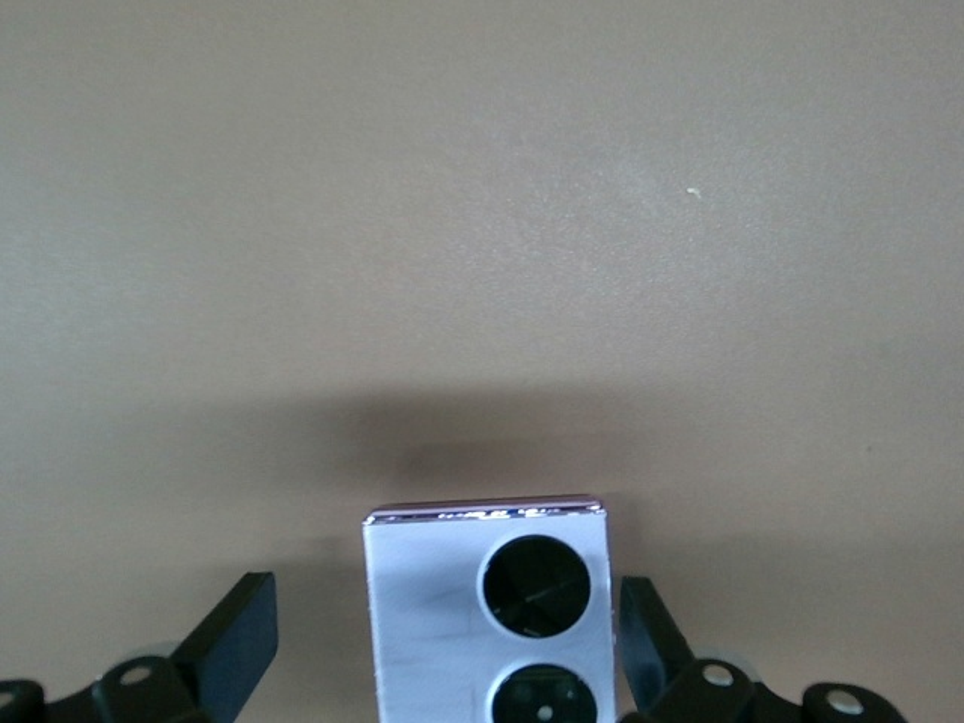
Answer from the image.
My fingers need to get to the pale lilac-white phone at (437, 618). Left or right, up or down, forward or back, by how much each?
Answer:
Left by 4 mm; down by 11 mm; forward by 5 mm.
